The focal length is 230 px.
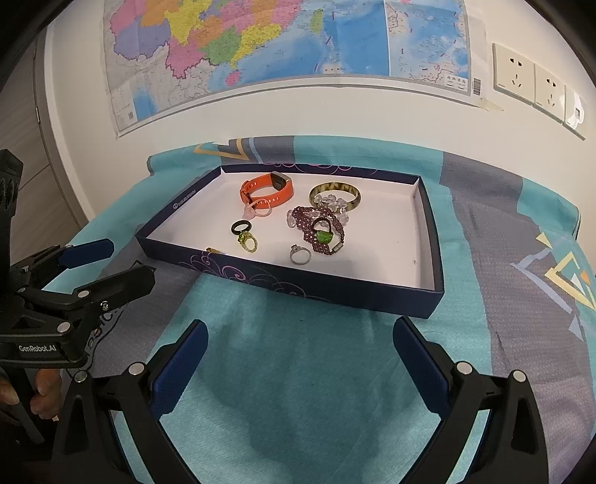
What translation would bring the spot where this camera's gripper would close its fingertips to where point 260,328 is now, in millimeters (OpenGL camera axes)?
(-29, -14, -27)

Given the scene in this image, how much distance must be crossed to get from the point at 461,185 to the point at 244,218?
1.114 ft

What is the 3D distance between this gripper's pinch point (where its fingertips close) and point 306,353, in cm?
2.8

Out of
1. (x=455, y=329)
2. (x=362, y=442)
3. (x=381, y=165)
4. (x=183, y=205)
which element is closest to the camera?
(x=362, y=442)

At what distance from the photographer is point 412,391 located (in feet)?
0.358

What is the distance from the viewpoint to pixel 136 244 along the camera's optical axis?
0.822 feet

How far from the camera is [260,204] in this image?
0.260 meters

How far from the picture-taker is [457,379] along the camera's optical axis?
5.6 centimetres

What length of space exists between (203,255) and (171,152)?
44.9 centimetres

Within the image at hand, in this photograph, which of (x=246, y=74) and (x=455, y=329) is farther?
(x=246, y=74)

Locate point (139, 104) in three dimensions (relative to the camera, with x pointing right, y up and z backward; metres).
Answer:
(-0.430, 0.413, -0.397)

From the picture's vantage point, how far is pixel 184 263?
0.661ft

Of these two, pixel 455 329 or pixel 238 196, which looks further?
pixel 238 196

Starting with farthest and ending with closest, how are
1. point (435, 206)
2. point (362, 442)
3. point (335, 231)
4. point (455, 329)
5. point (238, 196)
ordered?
1. point (238, 196)
2. point (435, 206)
3. point (335, 231)
4. point (455, 329)
5. point (362, 442)

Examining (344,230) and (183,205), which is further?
(183,205)

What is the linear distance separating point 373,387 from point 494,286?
5.73 inches

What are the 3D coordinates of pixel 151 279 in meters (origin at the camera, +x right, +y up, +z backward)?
(-0.089, -0.013, -0.116)

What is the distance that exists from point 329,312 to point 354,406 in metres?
0.070

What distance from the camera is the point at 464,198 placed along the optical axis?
0.241 metres

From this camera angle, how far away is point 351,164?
34.9cm

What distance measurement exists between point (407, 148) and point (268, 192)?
0.231m

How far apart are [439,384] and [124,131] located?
0.851 metres

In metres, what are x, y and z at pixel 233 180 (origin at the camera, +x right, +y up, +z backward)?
(-0.103, 0.122, -0.334)

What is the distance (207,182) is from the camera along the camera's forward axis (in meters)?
0.311

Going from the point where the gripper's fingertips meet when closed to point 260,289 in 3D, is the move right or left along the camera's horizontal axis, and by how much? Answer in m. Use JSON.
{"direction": "left", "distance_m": 0.033}

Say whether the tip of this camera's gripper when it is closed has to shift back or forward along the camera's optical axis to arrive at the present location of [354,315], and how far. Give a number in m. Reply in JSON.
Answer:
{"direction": "forward", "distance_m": 0.027}

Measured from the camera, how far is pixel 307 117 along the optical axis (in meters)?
0.340
